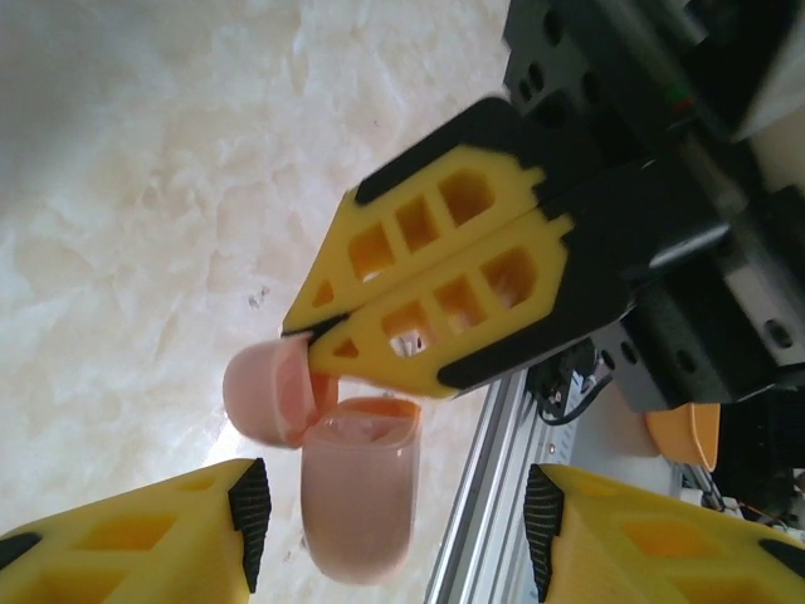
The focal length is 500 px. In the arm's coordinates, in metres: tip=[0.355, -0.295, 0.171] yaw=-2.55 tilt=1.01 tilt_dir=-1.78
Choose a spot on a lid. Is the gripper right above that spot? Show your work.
Lid: at (271, 393)
Where the gripper would land: (398, 486)
Gap right in the picture ≈ -0.019 m
Gap up in the picture ≈ 0.018 m
Picture right, in the arm's axes = (cos(yaw), sin(yaw)) = (cos(-2.55), sin(-2.55)) = (-0.830, -0.558)
Picture up, in the arm's axes = (-sin(yaw), cos(yaw)) = (0.558, -0.830)
Move = gap right * picture right + gap up * picture up = -0.019 * (-0.830, -0.558) + 0.018 * (0.558, -0.830) = (0.026, -0.004) m
New position = tip + move = (0.355, -0.295) + (0.026, -0.004) = (0.381, -0.299) m
Length of the move = sqrt(0.026^2 + (-0.004)^2) = 0.026 m
Lined up (within 0.02 m)? 0.026 >= 0.02, so no
